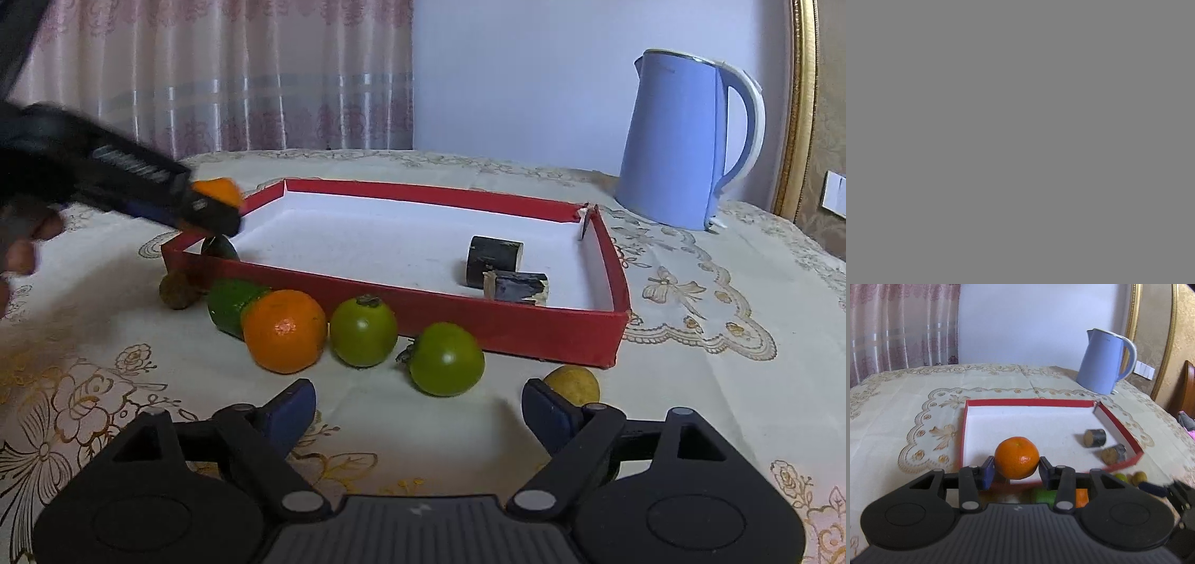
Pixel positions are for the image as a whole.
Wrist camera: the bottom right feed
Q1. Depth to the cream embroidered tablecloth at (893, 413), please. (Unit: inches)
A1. 11.3 in

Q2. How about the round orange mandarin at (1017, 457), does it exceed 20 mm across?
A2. yes

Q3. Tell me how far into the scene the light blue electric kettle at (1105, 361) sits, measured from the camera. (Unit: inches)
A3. 18.4 in

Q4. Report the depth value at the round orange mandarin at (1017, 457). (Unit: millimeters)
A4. 132 mm

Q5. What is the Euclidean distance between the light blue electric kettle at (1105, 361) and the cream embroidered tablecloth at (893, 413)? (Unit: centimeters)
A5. 64.1 cm

